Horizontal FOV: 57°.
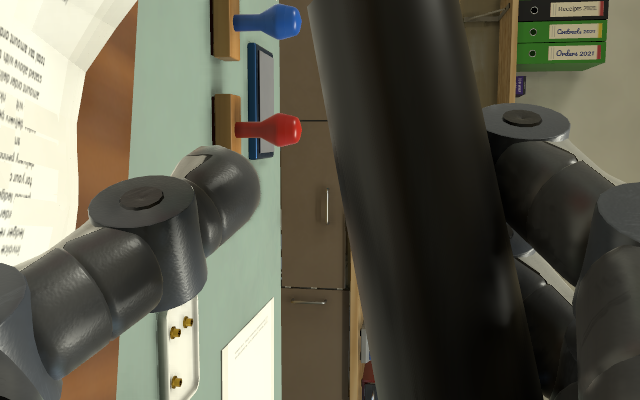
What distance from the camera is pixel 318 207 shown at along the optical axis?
210.9cm

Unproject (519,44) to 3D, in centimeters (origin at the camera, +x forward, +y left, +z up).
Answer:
(222.8, -74.8, 58.3)

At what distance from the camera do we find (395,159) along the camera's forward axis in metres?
0.09

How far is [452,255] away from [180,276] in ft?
0.16

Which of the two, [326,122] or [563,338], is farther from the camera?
[326,122]

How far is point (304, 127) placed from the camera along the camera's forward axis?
2086mm

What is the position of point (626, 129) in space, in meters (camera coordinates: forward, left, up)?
(2.483, -1.280, 0.295)

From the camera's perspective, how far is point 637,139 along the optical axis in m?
2.48

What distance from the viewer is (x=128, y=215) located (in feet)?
0.33

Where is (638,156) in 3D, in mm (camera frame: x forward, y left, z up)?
(2487, -1333, 182)

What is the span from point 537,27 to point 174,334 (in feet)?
7.04

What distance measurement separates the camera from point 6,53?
16.5 centimetres

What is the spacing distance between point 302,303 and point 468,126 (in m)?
2.06

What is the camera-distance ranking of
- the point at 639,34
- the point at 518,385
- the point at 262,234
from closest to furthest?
the point at 518,385
the point at 262,234
the point at 639,34

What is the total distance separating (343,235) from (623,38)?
57.11 inches

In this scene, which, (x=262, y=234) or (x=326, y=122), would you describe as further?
(x=326, y=122)

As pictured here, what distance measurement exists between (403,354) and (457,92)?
0.04 metres

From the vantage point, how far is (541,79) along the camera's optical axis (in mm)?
2511

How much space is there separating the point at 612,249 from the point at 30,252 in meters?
0.18

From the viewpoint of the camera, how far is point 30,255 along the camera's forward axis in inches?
7.58

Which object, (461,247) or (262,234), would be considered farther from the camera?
(262,234)

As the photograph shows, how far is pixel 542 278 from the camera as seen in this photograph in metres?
0.10

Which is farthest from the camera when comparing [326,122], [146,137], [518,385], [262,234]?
[326,122]
